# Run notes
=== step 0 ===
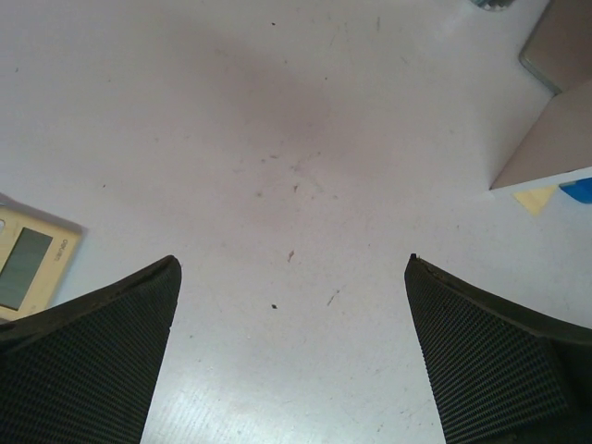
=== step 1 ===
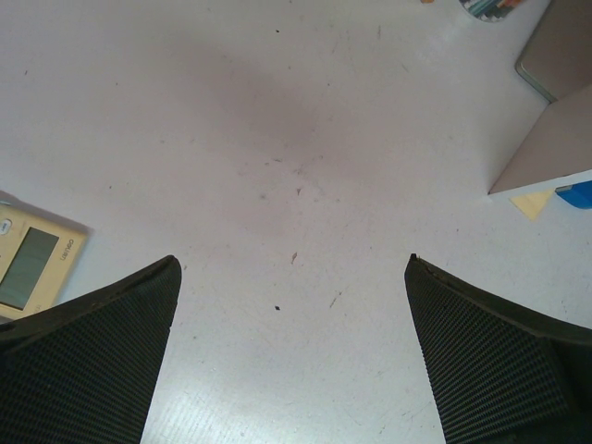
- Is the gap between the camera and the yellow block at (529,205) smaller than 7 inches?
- nope
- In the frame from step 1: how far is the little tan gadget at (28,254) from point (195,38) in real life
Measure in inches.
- 9.3 inches
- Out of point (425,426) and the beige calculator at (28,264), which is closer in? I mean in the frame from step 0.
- the beige calculator at (28,264)
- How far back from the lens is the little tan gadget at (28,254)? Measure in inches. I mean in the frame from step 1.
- 10.9 inches
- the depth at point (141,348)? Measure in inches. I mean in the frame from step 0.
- 4.4 inches
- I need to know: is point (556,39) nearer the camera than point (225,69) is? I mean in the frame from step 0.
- nope
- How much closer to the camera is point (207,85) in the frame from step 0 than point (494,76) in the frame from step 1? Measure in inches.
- 3.3 inches
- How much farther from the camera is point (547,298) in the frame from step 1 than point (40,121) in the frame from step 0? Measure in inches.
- 3.9 inches
